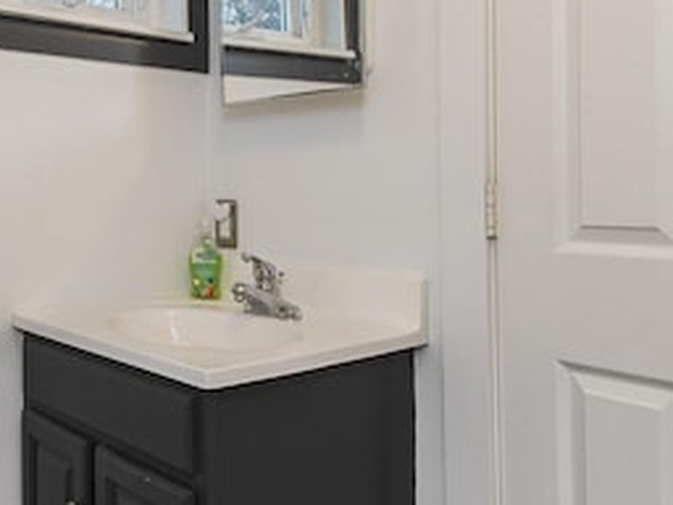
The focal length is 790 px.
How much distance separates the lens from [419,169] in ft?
5.07

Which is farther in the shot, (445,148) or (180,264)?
(180,264)

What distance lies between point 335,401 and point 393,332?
7.3 inches

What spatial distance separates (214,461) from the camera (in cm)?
122

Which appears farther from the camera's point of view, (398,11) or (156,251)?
(156,251)

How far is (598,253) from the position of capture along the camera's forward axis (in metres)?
1.36

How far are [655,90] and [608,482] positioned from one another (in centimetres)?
60

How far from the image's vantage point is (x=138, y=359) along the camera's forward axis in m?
1.28

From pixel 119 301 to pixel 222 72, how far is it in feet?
1.97

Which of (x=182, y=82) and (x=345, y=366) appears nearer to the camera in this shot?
(x=345, y=366)

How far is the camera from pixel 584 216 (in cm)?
137

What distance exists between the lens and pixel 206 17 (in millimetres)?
1890

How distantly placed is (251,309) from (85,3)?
30.8 inches

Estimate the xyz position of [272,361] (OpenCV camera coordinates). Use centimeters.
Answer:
(-11, 17, 126)

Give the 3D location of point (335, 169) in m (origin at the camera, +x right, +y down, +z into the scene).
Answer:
(-0.01, -0.18, 1.68)

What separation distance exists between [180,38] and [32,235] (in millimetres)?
600

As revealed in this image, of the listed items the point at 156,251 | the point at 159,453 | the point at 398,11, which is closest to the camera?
the point at 159,453

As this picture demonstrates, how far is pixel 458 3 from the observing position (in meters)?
1.45

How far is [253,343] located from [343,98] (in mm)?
535

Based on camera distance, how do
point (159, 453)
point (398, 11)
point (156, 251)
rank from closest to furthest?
point (159, 453), point (398, 11), point (156, 251)

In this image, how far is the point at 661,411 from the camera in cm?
132

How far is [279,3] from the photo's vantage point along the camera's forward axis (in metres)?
1.71

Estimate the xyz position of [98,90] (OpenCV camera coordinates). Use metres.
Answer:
(-0.53, -0.36, 1.69)
